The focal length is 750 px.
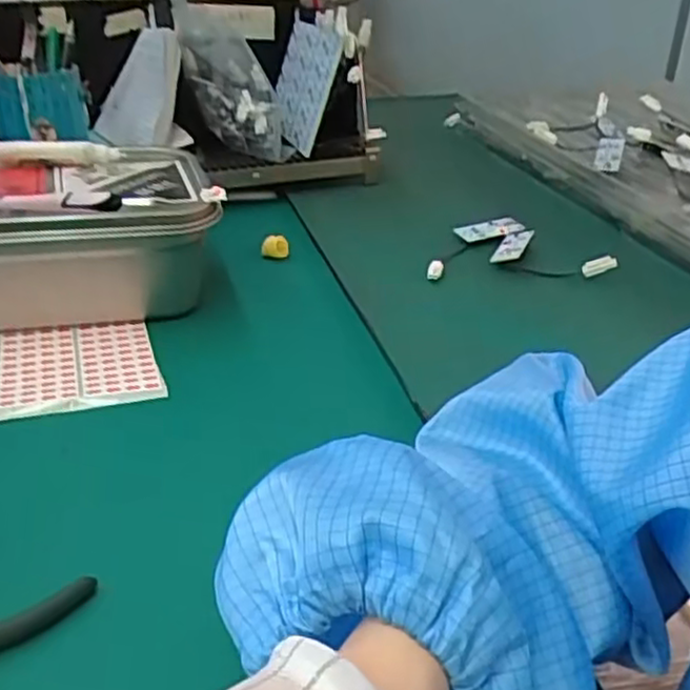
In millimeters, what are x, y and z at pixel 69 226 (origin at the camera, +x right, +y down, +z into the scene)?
(-179, -77, 493)

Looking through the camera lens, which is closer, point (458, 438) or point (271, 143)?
point (458, 438)

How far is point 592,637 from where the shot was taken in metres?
0.284

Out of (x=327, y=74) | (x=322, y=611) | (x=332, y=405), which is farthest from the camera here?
(x=327, y=74)

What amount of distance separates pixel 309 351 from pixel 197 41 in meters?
0.402

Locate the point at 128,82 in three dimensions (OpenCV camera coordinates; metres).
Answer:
(-0.239, -0.290, 0.838)

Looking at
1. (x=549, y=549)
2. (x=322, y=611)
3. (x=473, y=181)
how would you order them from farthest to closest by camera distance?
(x=473, y=181) → (x=549, y=549) → (x=322, y=611)

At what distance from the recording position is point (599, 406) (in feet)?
0.997

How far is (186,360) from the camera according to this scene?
1.722ft

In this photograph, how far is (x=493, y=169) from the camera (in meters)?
0.879

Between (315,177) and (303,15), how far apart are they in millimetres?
222

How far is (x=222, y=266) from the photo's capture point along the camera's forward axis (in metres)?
0.640

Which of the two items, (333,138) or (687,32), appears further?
(687,32)

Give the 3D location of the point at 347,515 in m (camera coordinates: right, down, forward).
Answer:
(0.001, 0.050, 0.220)

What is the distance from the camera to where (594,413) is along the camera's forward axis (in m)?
0.303

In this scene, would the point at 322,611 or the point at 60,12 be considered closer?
the point at 322,611

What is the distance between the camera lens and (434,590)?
0.203m

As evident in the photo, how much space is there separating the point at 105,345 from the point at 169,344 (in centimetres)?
4.7

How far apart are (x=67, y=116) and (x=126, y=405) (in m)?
0.380

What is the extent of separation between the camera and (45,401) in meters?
0.472

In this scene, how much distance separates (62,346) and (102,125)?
0.423 meters

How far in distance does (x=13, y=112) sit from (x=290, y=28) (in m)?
0.350

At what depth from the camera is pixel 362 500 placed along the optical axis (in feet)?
0.736
